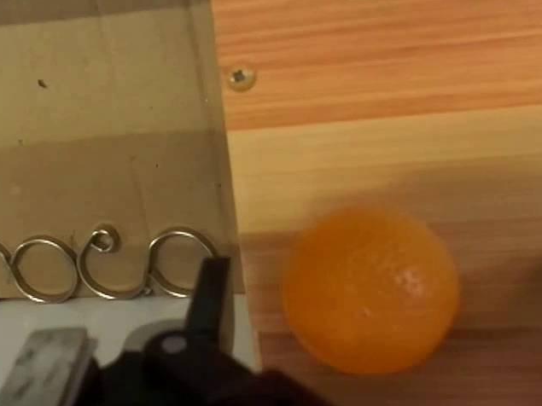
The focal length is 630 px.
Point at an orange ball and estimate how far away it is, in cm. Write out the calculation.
Position in the image: (369, 287)
Endpoints: (282, 290), (458, 290)
Size in the image = 458 - 282 = 176 px
Physical size ~ 4.4 cm
Depth = focal length * physical size / size in the image = 630 * 4.4 / 176 = 15.8 cm
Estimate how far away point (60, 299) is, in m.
0.304
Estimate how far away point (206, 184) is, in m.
0.279
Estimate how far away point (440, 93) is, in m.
0.162
